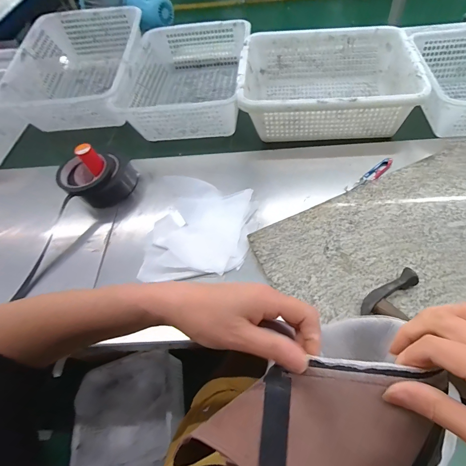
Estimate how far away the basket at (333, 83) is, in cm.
71.9
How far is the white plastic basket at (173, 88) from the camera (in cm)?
78.6
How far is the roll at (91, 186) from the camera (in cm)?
62.0
